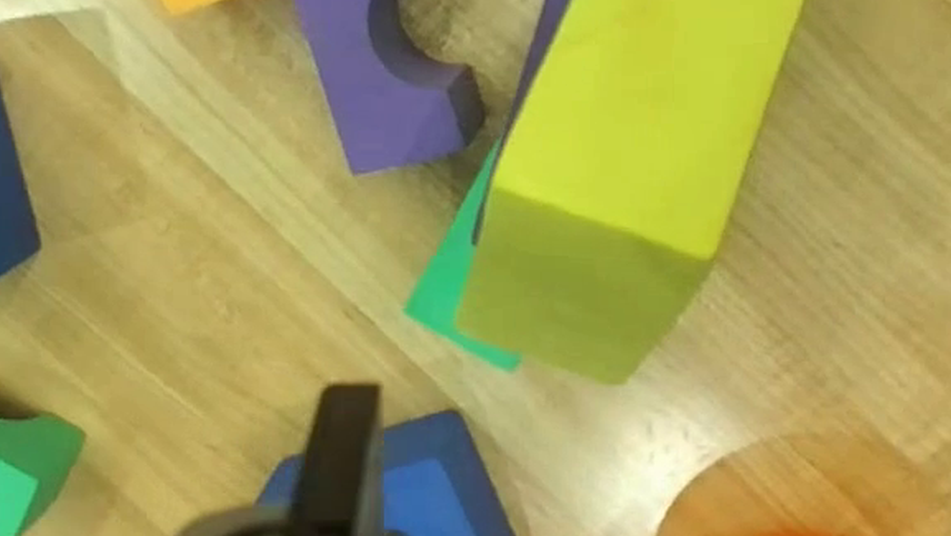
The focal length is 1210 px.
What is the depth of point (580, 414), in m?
0.432
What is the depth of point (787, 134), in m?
0.383
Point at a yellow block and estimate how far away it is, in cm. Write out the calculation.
Location: (646, 103)
Edge pixels: (534, 81), (748, 156)
Apparent size = √((748 - 534)² + (156 - 81)²) = 227 px
Real size ≈ 3.7 cm
Distance = focal length × real size / apparent size = 1210 × 3.7 / 227 = 19.7 cm
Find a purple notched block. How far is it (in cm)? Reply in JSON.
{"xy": [404, 99], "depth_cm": 36.1}
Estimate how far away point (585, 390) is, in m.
0.428
